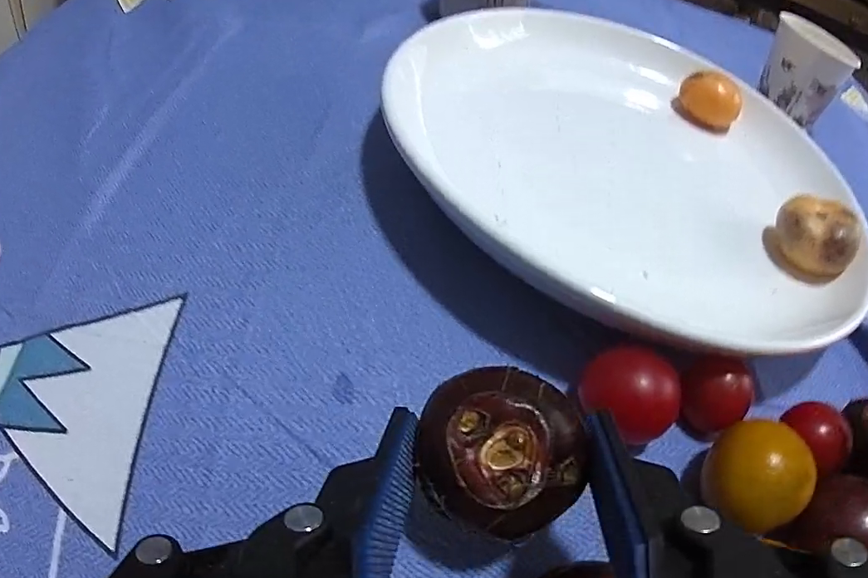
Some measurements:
Operator: Grasp planning: width of the dark maroon fruit at pixel <500, 445>? I need it in m.
Robot: 0.040
Operator: How long would a straight line from the paper cup at pixel <809, 62> to the white plate at pixel <541, 130> be? I need it in m.
Robot: 0.220
